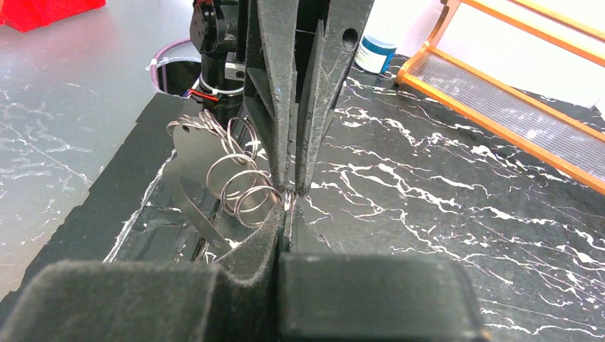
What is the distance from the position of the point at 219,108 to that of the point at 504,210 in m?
0.40

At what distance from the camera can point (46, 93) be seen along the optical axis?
368 millimetres

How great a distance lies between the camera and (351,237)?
331 mm

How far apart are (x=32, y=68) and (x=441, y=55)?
0.68 m

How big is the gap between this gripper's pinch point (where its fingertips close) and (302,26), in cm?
9.7

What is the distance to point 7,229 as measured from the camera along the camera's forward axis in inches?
10.23

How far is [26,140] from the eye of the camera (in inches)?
12.63

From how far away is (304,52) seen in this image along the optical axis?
17.2 cm

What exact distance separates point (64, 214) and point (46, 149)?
88mm

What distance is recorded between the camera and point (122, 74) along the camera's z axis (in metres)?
0.42

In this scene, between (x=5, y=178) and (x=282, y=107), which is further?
(x=5, y=178)

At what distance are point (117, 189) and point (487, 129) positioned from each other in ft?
1.75

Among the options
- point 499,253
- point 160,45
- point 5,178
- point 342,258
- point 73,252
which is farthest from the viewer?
point 160,45

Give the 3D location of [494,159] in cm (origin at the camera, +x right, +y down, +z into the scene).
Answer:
(29.9, -2.3, 48.1)

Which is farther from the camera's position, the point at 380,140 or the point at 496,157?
the point at 496,157

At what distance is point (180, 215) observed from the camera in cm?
30.6

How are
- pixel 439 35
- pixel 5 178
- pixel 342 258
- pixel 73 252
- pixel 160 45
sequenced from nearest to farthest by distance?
pixel 342 258
pixel 73 252
pixel 5 178
pixel 160 45
pixel 439 35

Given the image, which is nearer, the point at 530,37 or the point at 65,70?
the point at 65,70

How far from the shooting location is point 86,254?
0.26m

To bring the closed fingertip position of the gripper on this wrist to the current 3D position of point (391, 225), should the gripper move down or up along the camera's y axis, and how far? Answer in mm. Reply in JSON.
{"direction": "down", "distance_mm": 41}

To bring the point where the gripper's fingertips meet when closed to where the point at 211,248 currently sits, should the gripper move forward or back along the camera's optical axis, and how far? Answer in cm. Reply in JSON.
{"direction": "forward", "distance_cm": 13.9}

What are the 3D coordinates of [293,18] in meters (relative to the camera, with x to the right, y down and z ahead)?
(-0.004, -0.072, 0.142)

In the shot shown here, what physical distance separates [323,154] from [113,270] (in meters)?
0.38

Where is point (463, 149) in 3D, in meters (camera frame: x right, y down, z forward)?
(0.250, -0.038, 0.479)

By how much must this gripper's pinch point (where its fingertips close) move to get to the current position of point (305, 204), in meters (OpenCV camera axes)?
(0.011, 0.017, 0.197)

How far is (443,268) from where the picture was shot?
0.109 feet

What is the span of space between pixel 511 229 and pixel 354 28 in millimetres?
371
